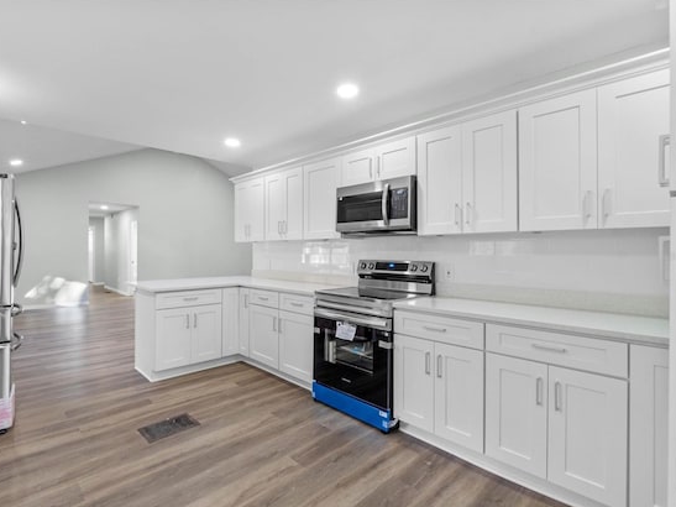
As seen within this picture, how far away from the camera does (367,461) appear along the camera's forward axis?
7.34 feet

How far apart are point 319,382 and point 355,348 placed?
1.57 feet

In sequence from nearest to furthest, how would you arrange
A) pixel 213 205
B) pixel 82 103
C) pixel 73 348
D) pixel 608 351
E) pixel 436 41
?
1. pixel 608 351
2. pixel 436 41
3. pixel 82 103
4. pixel 73 348
5. pixel 213 205

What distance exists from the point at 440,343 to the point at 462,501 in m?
0.82

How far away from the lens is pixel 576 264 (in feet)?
7.95

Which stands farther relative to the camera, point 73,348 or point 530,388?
point 73,348

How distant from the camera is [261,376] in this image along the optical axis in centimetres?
366

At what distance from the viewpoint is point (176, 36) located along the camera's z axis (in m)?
2.02

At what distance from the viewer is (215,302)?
3822 mm

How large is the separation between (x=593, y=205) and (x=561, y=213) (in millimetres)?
153

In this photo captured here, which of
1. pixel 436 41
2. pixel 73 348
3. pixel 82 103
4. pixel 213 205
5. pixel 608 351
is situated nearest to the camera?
pixel 608 351

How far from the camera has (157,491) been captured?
191 cm

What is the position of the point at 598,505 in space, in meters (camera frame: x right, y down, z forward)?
(1.24, 1.20, 1.86)

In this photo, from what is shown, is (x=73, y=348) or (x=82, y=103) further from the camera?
(x=73, y=348)

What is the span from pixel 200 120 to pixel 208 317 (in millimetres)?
1895

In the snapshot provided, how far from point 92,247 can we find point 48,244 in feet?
17.7

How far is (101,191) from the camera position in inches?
318

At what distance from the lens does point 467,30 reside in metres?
2.05

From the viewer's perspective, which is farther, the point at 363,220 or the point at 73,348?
the point at 73,348

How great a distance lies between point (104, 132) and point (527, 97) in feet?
11.8

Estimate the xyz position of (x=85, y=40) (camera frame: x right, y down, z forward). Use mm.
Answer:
(-1393, -1177, 2011)

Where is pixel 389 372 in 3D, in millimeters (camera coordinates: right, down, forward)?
(347, 809, 2571)

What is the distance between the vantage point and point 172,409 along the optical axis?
287 cm
